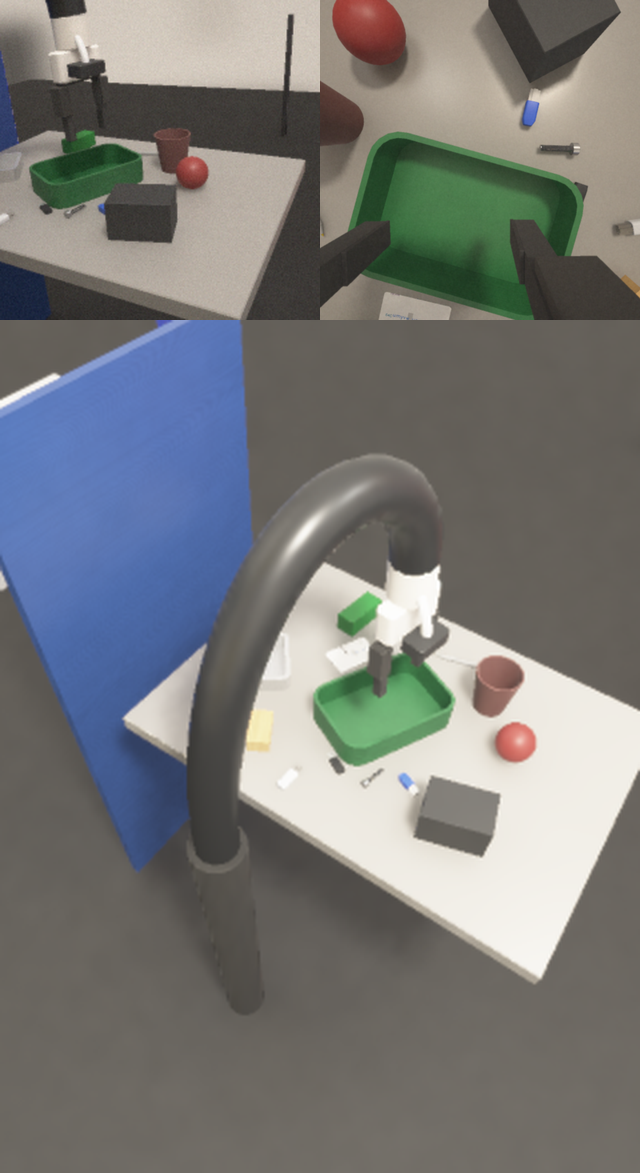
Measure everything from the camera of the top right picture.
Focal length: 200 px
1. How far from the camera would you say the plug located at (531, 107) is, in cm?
22
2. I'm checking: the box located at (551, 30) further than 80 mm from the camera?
Yes
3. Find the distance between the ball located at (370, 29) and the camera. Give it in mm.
188
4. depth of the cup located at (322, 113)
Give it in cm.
18
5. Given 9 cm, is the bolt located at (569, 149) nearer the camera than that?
No
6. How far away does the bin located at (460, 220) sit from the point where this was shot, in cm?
24
